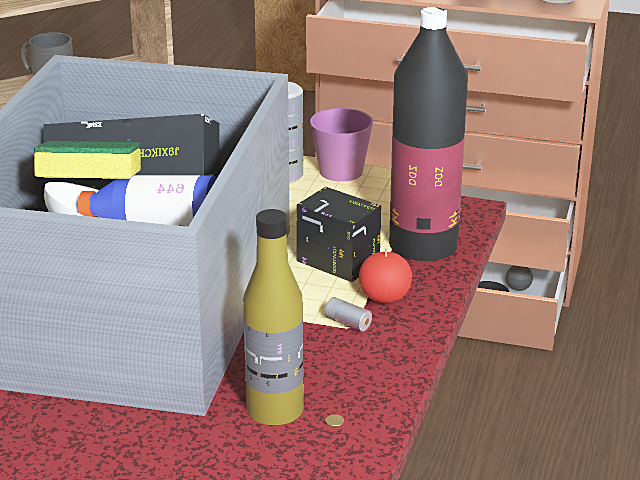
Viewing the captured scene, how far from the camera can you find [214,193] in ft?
4.55

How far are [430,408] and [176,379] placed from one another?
138.2cm

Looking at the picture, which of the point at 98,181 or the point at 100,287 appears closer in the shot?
the point at 100,287

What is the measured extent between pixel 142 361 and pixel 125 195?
205 millimetres

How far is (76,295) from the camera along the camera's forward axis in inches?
54.37

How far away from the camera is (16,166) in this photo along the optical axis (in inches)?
62.96

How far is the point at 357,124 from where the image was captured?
6.261 ft

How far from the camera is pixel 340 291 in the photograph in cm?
163.8

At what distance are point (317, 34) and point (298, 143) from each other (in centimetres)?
96.0

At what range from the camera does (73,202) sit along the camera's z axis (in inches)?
61.14

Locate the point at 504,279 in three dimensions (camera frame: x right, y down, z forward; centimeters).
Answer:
(42.4, 9.1, 313.3)

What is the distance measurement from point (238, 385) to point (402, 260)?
0.851 ft

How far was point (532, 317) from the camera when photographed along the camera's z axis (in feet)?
9.38

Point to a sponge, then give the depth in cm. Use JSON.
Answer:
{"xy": [87, 159], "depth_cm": 150.8}

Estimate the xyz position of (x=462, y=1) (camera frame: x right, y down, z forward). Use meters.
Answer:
(0.293, -0.491, 2.803)

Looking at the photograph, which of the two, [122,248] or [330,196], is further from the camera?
[330,196]

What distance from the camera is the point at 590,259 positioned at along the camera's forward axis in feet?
10.61

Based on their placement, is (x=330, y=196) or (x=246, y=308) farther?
(x=330, y=196)
